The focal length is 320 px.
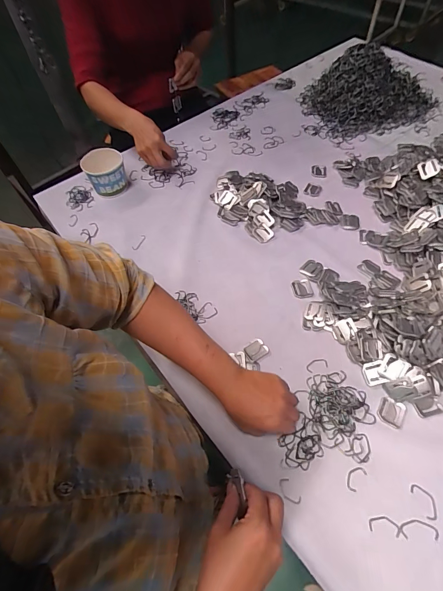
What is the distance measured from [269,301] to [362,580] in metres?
0.407

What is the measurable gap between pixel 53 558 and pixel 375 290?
1.892 feet

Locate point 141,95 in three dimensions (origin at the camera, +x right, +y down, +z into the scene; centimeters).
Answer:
(-23.6, -58.5, 94.4)

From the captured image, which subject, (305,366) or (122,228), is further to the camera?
(122,228)

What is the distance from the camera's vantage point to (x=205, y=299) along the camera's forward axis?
0.609 metres

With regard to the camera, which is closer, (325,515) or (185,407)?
(325,515)

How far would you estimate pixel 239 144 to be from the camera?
84.2 centimetres

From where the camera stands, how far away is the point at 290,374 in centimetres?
52.3

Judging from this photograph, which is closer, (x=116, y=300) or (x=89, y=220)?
(x=116, y=300)

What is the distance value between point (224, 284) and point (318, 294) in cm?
17.6

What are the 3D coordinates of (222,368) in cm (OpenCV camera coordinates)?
(0.2, 9.7, 42.5)

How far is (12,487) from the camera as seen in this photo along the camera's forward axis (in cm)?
19.0

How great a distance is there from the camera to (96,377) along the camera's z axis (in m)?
0.286

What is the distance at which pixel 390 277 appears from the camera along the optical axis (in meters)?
0.603

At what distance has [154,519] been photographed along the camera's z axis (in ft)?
0.877

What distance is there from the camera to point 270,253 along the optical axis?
659 mm

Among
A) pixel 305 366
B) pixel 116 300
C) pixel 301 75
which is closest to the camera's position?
pixel 116 300

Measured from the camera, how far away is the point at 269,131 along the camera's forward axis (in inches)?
34.50

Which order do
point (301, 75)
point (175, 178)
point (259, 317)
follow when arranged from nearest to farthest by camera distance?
1. point (259, 317)
2. point (175, 178)
3. point (301, 75)

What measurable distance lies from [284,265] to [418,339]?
261mm

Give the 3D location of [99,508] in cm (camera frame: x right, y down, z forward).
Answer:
(-8.9, 15.4, 23.3)

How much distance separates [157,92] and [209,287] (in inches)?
24.93

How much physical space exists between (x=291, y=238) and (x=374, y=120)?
0.470 metres
